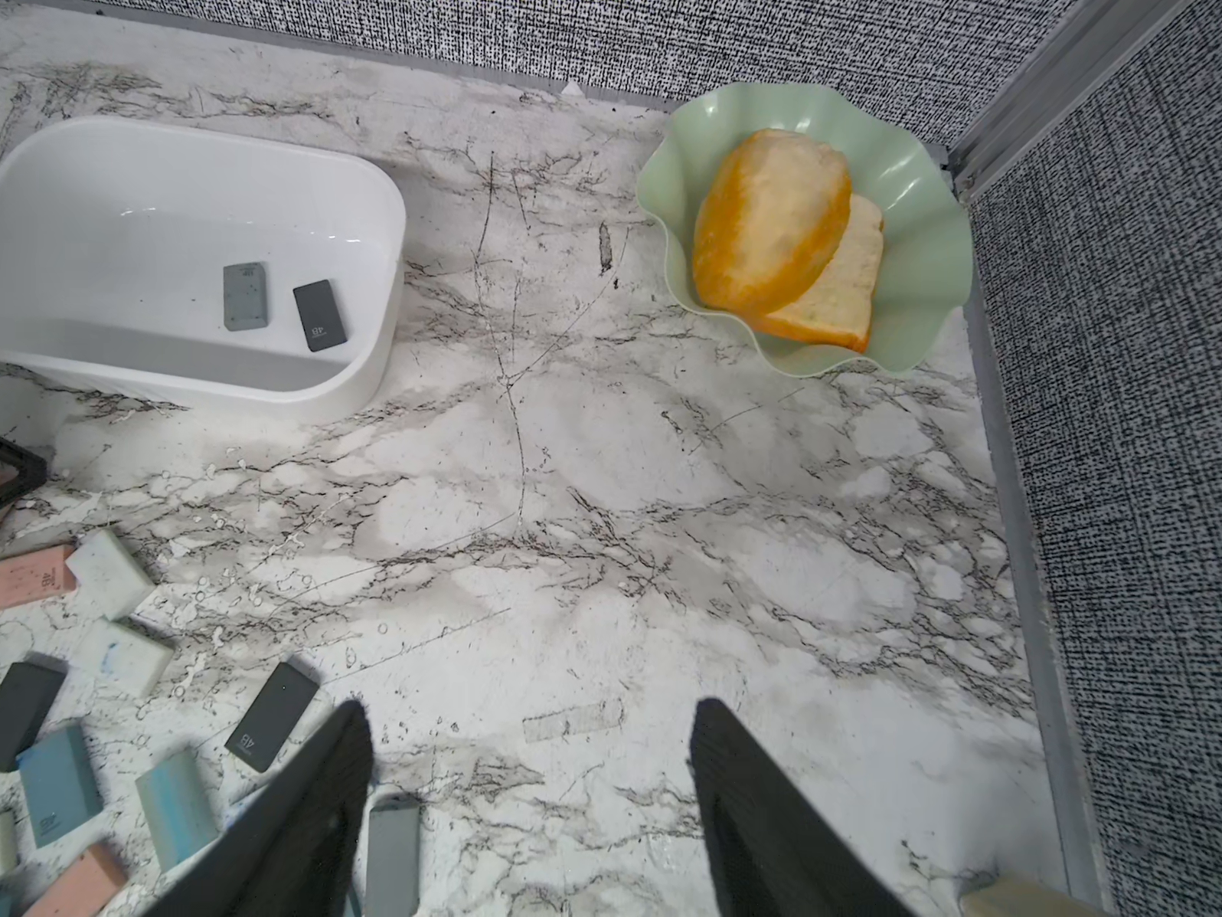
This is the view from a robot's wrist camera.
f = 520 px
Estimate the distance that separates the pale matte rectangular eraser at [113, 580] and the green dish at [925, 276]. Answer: 54.3cm.
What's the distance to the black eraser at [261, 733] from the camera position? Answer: 27.4cm.
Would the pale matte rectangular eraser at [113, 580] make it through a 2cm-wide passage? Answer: No.
